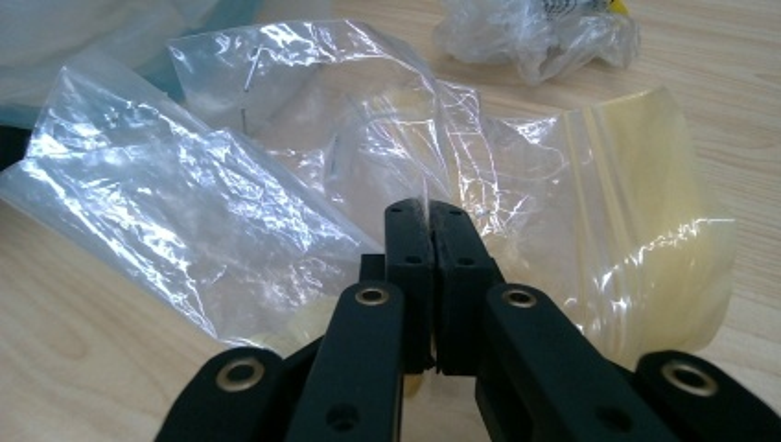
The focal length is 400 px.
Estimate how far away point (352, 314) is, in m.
0.068
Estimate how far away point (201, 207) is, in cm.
16.2
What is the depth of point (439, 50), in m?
0.262
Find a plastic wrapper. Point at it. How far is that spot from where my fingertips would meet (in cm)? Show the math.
Where the fingertips would meet: at (421, 244), depth ≈ 11.2 cm
Plastic wrapper: at (544, 34), depth ≈ 21.4 cm
Ahead = object depth - fingertip depth = 21.4 - 11.2 = 10.2 cm
Right of the fingertips ≈ 7.4 cm
Down from the fingertips ≈ -10.7 cm
Total distance = √(ahead² + right² + down²) = √(10.2² + 7.4² + (-10.7)²) = 16.5 cm
